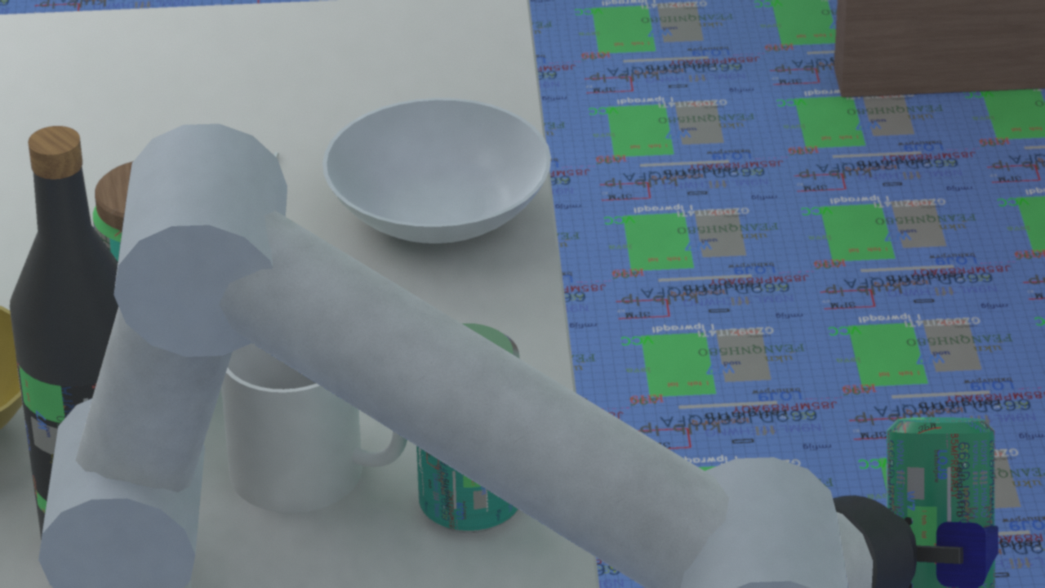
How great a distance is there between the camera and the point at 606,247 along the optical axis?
3.736m

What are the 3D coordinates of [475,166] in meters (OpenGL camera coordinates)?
(-0.034, 0.093, -2.342)

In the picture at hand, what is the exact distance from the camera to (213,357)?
1731 millimetres

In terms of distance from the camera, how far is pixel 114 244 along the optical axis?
2.068 meters

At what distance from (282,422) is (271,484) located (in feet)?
0.173

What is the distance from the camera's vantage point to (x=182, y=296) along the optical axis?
1.679 m

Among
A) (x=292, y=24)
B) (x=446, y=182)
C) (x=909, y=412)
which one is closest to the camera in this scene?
(x=446, y=182)

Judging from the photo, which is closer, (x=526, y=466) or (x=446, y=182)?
(x=526, y=466)

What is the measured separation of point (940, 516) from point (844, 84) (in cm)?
218.5

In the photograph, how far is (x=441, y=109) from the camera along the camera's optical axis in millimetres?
2352

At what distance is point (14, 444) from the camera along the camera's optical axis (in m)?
2.106

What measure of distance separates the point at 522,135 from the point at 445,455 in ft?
2.313

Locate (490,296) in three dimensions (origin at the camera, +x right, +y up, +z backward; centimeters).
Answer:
(-2.2, -0.2, -222.9)

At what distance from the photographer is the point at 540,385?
164.1 centimetres

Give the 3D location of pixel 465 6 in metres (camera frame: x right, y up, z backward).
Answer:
(-0.045, 0.226, -2.536)

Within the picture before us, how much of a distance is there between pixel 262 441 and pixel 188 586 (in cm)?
18.0

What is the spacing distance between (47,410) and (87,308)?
0.078 meters

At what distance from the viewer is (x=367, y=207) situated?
2.301m

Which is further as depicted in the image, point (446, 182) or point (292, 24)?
point (292, 24)

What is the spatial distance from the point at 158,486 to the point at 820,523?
0.388 metres

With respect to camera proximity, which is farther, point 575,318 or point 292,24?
point 575,318

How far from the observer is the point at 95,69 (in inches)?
97.26

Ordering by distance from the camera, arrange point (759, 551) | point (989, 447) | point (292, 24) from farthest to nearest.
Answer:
1. point (292, 24)
2. point (989, 447)
3. point (759, 551)
